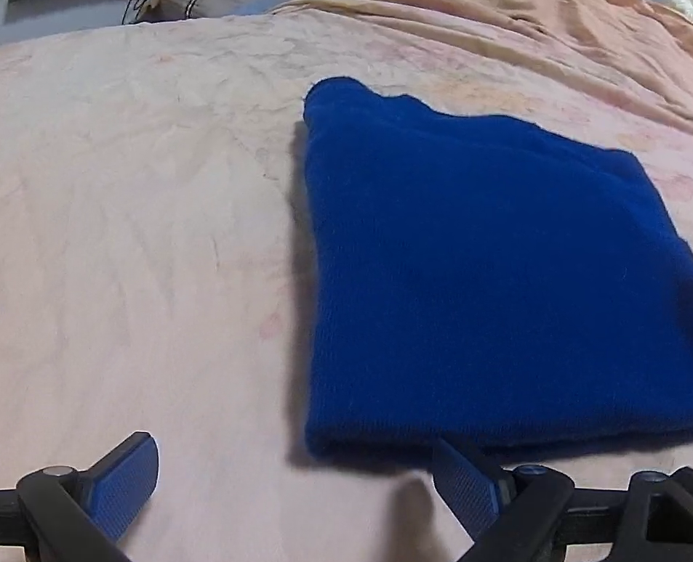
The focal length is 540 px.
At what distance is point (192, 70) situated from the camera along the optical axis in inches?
18.47

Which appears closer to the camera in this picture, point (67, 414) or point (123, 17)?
point (67, 414)

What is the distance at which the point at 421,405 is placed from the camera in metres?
0.17

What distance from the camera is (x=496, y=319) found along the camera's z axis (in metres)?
0.20

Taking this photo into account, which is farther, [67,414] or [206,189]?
[206,189]

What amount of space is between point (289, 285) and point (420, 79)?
32.0 cm

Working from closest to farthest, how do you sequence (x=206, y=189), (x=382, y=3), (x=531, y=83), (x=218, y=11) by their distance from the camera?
(x=206, y=189) < (x=531, y=83) < (x=382, y=3) < (x=218, y=11)

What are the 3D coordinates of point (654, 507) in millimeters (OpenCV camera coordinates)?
(59, 41, 84)

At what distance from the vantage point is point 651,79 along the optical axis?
1.781 feet

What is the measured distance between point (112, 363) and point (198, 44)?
461 mm

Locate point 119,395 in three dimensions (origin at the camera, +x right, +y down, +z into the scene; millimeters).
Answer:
(-81, 41, 182)

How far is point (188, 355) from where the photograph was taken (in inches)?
7.93

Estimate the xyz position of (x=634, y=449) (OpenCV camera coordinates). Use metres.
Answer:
(0.114, 0.063, 0.185)

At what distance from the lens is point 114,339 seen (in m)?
0.20

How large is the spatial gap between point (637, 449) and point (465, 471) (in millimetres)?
113

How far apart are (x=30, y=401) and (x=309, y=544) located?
11.4 centimetres

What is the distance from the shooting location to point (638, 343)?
204 mm

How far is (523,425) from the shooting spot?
0.17 m

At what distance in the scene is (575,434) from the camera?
0.17 meters

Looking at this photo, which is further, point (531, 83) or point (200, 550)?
point (531, 83)

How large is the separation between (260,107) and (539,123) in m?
0.23

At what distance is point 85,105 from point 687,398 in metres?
0.45

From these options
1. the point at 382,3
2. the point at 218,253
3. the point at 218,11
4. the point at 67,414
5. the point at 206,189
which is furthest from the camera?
the point at 218,11
